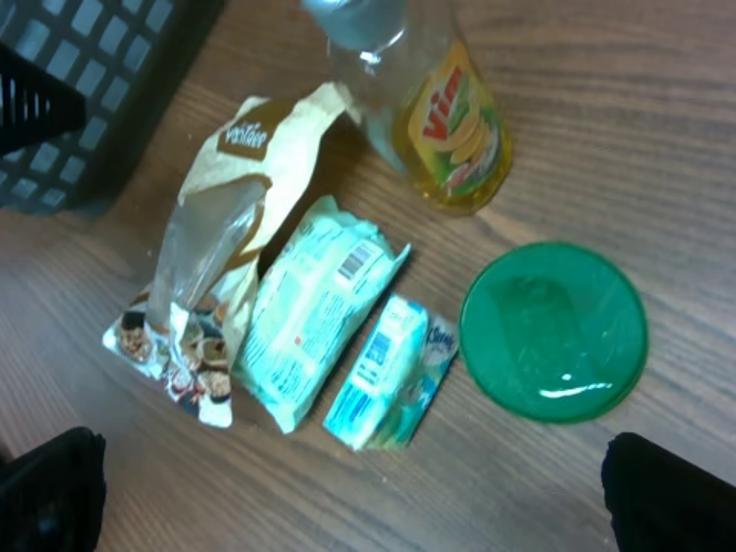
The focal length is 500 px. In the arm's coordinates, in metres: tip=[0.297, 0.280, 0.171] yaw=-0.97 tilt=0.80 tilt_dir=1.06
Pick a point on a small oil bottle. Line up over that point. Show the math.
Small oil bottle: at (423, 109)
Going straight down, the gripper lands at: (515, 430)
Error right in the picture: about -0.011 m
Error up in the picture: about 0.127 m
Picture right, in the arm's axes = (cos(yaw), sin(yaw)) = (cos(-0.97), sin(-0.97)) = (0.565, -0.825)
Picture up, in the arm's axes = (-sin(yaw), cos(yaw)) = (0.825, 0.565)
Move = error right * picture right + error up * picture up = -0.011 * (0.565, -0.825) + 0.127 * (0.825, 0.565) = (0.099, 0.081) m
Target = tip + move = (0.297, 0.280) + (0.099, 0.081) = (0.396, 0.361) m
Distance to move = sqrt(0.099^2 + 0.081^2) = 0.128 m
Already lined up (within 0.02 m)? 0.128 >= 0.02, so no
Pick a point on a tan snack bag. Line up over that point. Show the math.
Tan snack bag: at (178, 331)
Going straight down, the gripper lands at: (515, 430)
Error right in the picture: about -0.168 m
Error up in the picture: about 0.052 m
Picture right, in the arm's axes = (cos(yaw), sin(yaw)) = (cos(-0.97), sin(-0.97)) = (0.565, -0.825)
Picture up, in the arm's axes = (-sin(yaw), cos(yaw)) = (0.825, 0.565)
Move = error right * picture right + error up * picture up = -0.168 * (0.565, -0.825) + 0.052 * (0.825, 0.565) = (-0.052, 0.168) m
Target = tip + move = (0.297, 0.280) + (-0.052, 0.168) = (0.245, 0.448) m
Distance to move = sqrt((-0.052)^2 + 0.168^2) = 0.176 m
Already lined up (within 0.02 m)? 0.176 >= 0.02, so no
